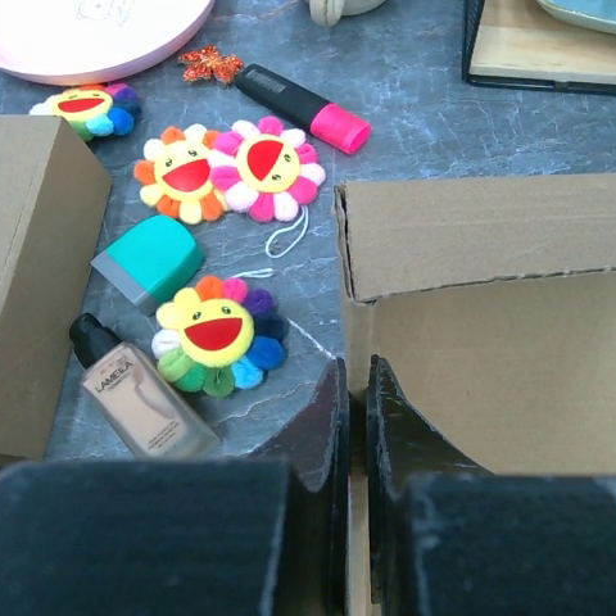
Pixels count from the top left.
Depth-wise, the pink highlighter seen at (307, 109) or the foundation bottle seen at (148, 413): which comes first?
The foundation bottle
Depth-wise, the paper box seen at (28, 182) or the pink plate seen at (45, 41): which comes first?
The paper box
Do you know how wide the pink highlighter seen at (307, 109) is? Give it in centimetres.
2.5cm
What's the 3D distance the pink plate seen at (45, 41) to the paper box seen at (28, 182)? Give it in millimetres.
192mm
